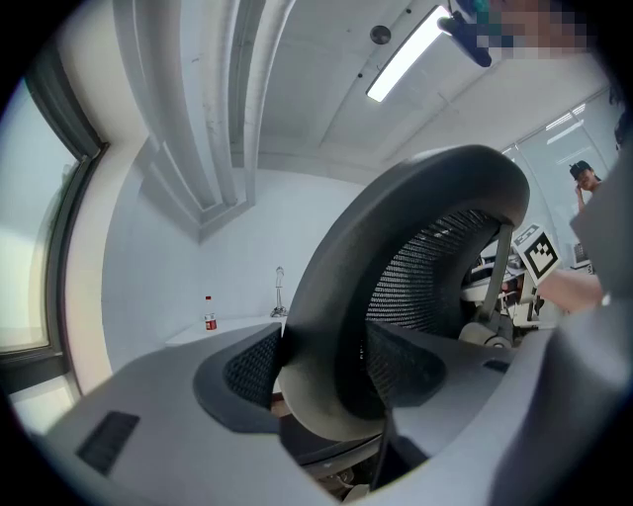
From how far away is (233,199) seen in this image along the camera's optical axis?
1.32 meters

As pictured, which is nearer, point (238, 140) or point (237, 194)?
point (237, 194)

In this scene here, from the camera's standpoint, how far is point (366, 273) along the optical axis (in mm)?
77

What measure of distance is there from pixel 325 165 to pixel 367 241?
8.391 ft

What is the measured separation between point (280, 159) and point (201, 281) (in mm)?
1838

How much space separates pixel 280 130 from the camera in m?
1.84

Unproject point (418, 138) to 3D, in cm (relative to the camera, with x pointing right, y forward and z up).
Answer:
(190.9, 213.0, 216.4)

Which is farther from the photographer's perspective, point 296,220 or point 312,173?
point 312,173

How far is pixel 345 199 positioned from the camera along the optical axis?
6.510 ft

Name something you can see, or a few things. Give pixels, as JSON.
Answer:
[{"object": "backrest", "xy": [397, 247]}]

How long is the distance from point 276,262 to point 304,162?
1603 millimetres

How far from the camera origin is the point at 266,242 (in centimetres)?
143.3

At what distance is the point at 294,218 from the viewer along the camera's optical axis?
5.290 feet

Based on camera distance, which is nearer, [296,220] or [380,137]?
[296,220]

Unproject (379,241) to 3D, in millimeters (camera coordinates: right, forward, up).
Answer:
(32, 76, 5)

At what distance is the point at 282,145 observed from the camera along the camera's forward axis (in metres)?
1.95

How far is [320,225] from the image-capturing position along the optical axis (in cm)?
171.5

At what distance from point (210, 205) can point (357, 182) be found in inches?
87.52
